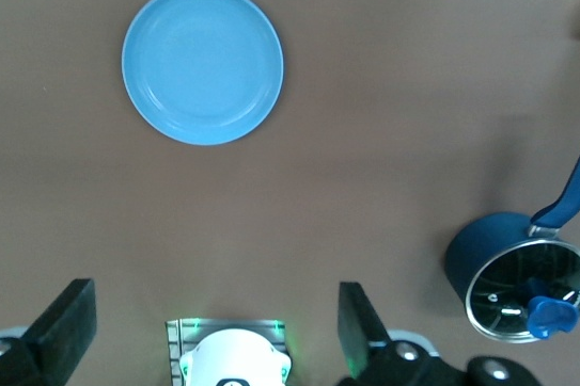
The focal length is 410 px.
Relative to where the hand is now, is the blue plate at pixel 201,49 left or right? Confirmed: left.
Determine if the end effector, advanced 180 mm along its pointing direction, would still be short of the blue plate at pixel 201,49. Yes.
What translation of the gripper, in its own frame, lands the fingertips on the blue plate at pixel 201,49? Shift 45 mm left, 133 mm up and 376 mm forward.
